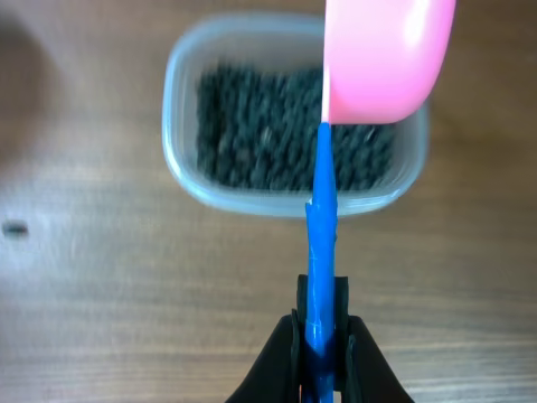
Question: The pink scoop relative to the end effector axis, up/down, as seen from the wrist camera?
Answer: 2.8 inches up.

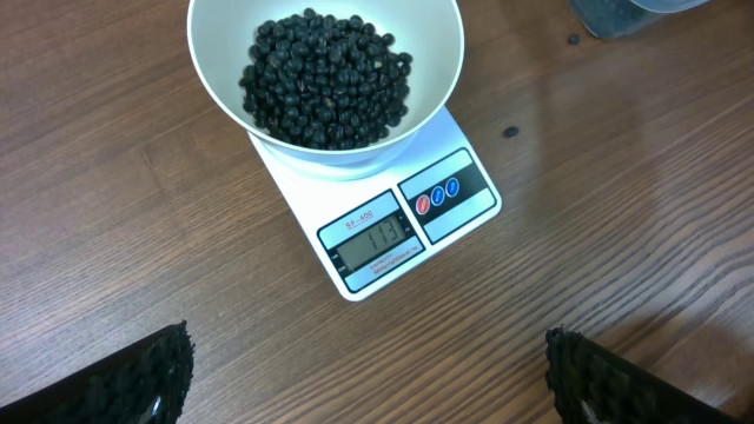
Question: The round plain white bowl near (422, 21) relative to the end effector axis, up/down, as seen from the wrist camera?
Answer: 3.0 inches up.

